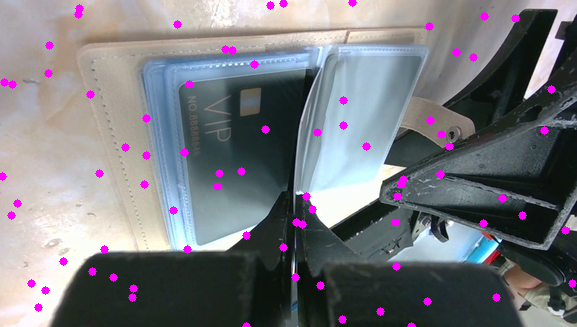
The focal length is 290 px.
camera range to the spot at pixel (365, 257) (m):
0.321
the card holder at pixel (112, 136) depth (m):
0.103
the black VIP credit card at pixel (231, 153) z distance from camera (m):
0.133
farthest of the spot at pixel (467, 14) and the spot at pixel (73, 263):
spot at pixel (467, 14)
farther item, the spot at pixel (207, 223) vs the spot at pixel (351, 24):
spot at pixel (207, 223)
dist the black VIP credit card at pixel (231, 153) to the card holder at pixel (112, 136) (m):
0.047
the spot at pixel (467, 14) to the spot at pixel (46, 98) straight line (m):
0.207
